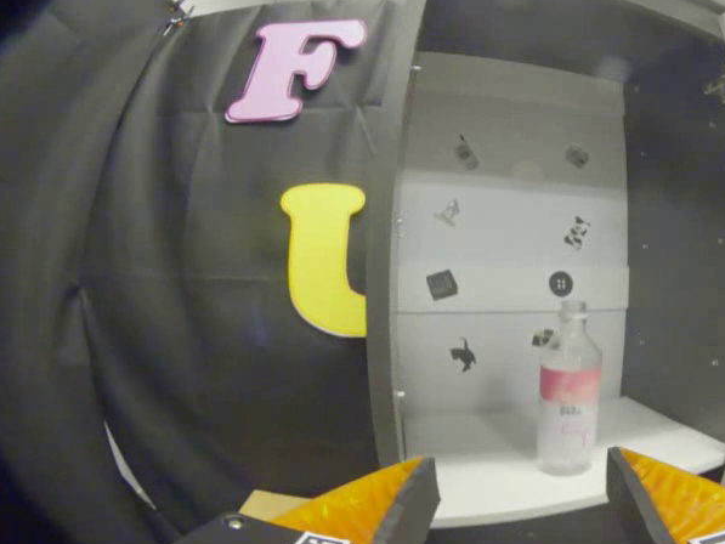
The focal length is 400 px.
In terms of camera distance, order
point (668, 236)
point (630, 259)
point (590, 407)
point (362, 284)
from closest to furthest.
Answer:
point (590, 407), point (668, 236), point (630, 259), point (362, 284)

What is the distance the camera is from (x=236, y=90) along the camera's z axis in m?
0.788

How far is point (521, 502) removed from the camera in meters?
0.278

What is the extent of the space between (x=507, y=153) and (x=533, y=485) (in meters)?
0.502

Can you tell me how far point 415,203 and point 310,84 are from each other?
1.584 ft

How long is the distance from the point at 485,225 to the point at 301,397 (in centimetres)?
50.6

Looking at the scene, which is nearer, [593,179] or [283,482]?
[593,179]

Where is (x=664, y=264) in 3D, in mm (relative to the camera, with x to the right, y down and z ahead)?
(399, -11, 403)

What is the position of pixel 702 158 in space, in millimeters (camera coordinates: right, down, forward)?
(393, -165, 313)

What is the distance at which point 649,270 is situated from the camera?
438 mm

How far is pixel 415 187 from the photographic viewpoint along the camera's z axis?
0.534 metres

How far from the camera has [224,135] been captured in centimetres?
77.5

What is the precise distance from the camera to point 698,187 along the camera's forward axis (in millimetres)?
326

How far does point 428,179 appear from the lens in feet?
1.747

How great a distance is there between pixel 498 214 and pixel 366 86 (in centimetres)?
48.7

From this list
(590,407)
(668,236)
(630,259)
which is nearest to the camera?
(590,407)

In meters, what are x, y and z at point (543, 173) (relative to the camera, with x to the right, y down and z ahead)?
(0.263, -0.173, 0.517)

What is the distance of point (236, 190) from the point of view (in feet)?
2.496

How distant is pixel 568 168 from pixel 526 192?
8.9cm

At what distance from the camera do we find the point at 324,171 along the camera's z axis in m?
0.751

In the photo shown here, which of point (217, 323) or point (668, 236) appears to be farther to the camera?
point (217, 323)

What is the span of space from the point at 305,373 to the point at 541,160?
597mm

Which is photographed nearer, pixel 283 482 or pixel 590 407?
pixel 590 407
